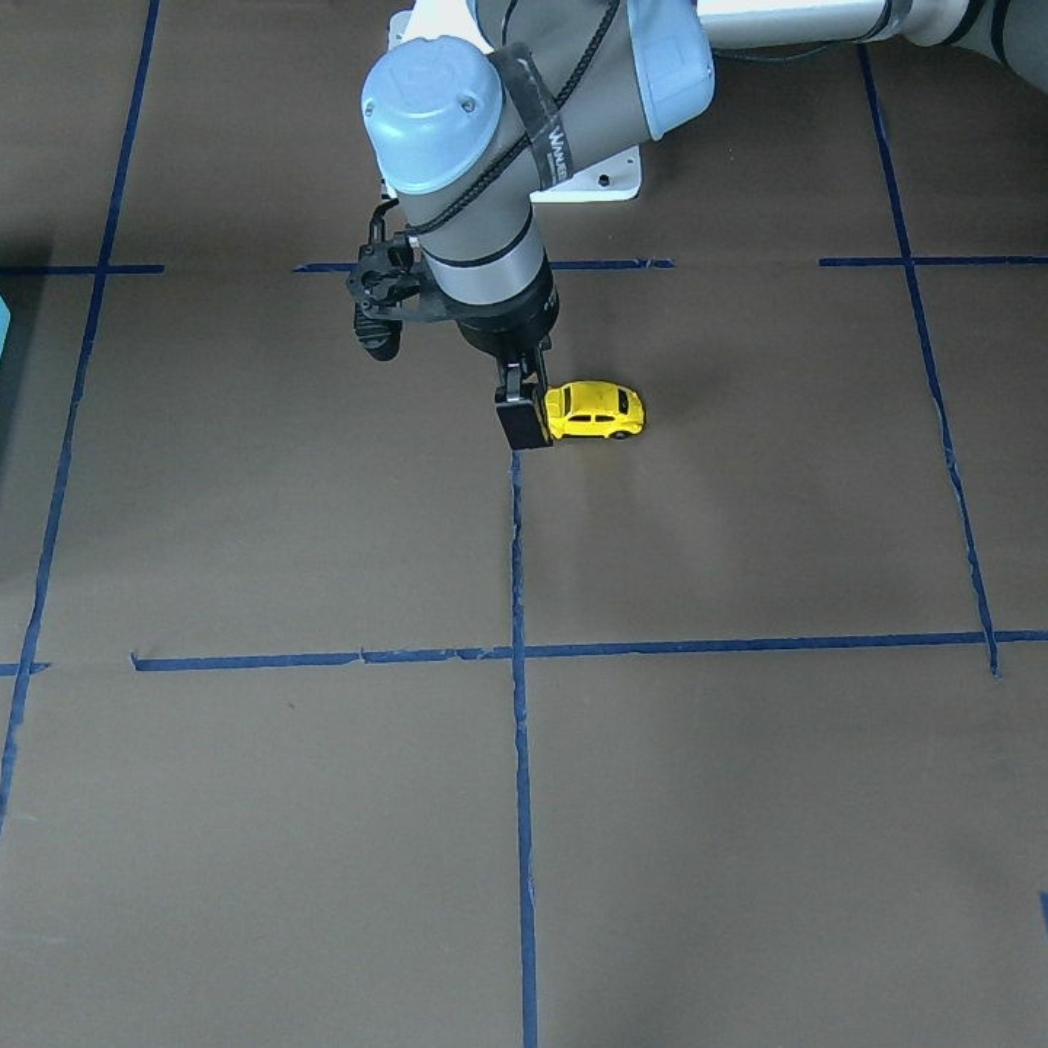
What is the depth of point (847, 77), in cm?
112.3
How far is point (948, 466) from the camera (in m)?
0.924
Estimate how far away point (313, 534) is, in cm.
87.2
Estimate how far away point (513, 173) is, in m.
0.560
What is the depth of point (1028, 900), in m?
0.766
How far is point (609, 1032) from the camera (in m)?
0.721
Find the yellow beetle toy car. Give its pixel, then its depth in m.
(572, 408), 0.894 m
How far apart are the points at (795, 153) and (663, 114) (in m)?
0.554
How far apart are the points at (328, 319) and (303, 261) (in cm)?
7.4
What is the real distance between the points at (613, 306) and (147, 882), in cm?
63.8
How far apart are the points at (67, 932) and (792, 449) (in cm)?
70.2
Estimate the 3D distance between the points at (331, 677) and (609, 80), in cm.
50.2
